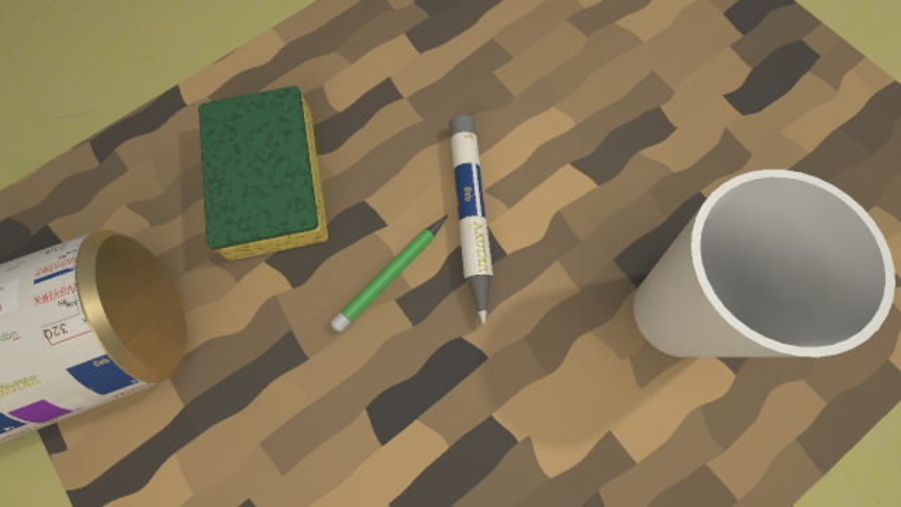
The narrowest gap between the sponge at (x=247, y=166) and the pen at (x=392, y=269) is 1.4 inches.
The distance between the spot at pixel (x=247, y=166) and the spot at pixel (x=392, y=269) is 3.7 inches.
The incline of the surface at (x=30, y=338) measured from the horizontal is 21°.
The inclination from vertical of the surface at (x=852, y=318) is 6°.
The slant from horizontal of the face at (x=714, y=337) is 84°.
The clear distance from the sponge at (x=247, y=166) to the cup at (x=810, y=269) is 6.4 inches.
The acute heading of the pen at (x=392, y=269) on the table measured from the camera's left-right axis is 47°.
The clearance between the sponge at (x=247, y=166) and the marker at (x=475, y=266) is 2.8 inches.
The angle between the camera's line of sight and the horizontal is 72°.
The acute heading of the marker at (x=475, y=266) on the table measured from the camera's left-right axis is 85°.
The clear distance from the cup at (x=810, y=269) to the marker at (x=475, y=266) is 2.9 inches.
